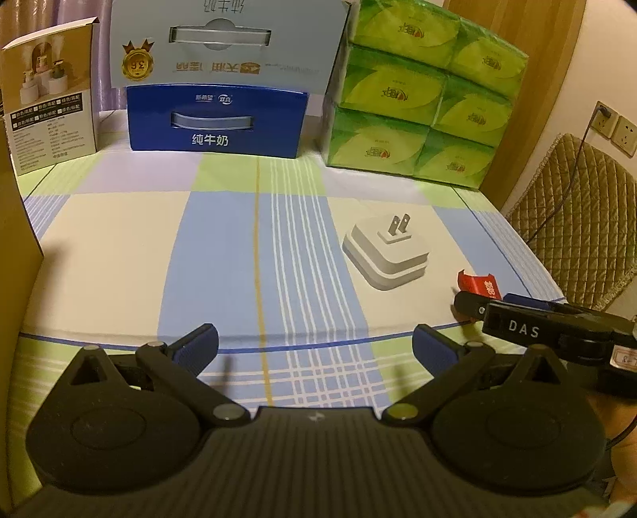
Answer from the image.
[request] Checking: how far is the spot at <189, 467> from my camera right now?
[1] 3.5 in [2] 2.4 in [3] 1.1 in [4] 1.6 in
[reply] 4
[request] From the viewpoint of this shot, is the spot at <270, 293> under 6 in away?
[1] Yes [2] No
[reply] 2
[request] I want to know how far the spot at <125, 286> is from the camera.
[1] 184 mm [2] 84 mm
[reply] 1
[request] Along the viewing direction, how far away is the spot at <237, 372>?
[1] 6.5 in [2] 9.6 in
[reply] 1
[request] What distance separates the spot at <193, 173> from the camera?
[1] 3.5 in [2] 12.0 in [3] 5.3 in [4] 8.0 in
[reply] 2
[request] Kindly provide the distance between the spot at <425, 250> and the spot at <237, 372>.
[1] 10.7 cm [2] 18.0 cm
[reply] 2
